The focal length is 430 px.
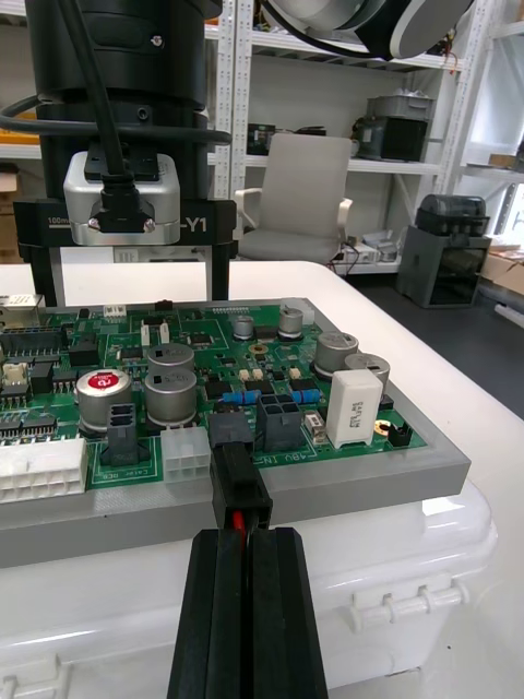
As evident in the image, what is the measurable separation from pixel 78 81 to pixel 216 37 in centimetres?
242.4

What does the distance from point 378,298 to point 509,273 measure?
0.761 meters

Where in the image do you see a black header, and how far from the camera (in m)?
(229, 431), 0.132 m

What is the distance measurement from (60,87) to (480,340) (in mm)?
2425

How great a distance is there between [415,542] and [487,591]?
148 millimetres

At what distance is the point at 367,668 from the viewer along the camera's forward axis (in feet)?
0.651

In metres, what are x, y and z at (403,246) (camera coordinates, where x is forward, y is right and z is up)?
(2.821, 0.957, 0.671)

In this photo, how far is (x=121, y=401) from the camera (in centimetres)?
14.8

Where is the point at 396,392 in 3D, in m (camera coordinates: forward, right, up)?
(0.179, 0.058, -0.019)

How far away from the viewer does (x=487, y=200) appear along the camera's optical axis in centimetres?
282.6

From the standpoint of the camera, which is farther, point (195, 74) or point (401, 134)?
point (401, 134)

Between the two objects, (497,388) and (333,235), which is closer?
(497,388)

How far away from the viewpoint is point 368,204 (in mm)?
3126

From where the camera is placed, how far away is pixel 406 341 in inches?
23.02

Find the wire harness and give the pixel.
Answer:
(237, 525)

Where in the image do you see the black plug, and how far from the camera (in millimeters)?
(241,488), 112 millimeters

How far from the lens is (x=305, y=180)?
2.110 m

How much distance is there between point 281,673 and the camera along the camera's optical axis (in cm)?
7.1

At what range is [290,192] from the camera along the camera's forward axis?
214.1 centimetres

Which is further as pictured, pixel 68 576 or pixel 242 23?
pixel 242 23
